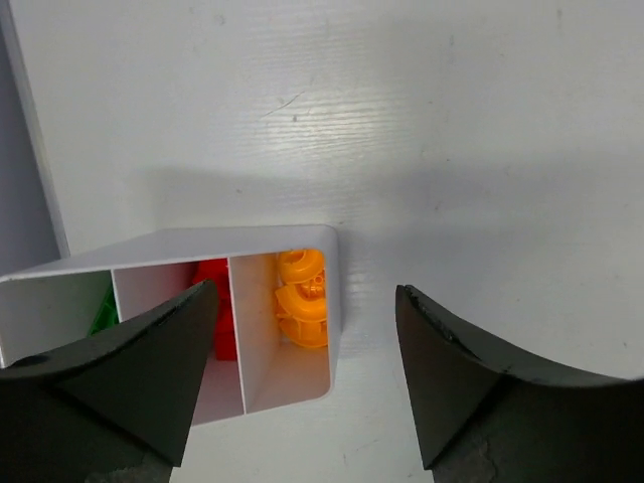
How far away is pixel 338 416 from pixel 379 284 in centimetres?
11.7

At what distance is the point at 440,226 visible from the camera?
0.897 feet

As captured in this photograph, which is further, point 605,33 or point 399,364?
point 399,364

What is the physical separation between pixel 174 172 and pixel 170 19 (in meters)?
0.105

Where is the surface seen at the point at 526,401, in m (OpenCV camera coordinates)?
(0.030, 0.023, 0.056)

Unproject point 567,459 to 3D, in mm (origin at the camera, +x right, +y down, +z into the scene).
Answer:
(33, 29, 52)

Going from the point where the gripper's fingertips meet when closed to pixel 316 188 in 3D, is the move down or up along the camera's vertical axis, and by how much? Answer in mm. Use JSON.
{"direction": "up", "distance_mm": 57}

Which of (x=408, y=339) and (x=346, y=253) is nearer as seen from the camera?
(x=408, y=339)

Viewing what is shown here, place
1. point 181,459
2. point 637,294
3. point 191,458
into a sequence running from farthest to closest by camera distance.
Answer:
1. point 191,458
2. point 637,294
3. point 181,459

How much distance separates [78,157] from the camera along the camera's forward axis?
0.988ft

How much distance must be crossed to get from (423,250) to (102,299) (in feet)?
0.706

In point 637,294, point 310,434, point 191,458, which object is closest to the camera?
point 637,294

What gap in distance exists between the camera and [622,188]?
0.825 ft

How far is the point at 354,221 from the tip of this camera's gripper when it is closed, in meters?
0.140

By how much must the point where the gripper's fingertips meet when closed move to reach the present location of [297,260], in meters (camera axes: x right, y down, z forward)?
(-0.010, -0.006, 0.130)

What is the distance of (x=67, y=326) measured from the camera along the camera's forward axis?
21.8 centimetres

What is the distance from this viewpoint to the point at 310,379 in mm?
250

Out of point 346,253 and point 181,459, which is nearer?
point 181,459

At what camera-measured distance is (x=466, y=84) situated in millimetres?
252

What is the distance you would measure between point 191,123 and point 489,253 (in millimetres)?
230

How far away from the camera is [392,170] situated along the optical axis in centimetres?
27.0

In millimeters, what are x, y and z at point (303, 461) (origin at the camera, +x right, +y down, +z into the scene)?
(-15, 184, 331)

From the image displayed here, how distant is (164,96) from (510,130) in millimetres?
239

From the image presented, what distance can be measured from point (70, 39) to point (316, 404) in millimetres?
331

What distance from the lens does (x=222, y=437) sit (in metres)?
0.337

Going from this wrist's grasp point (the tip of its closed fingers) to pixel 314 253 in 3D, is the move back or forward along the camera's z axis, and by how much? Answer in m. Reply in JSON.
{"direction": "forward", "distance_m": 0.123}

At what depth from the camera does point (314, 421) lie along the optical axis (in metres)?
0.321
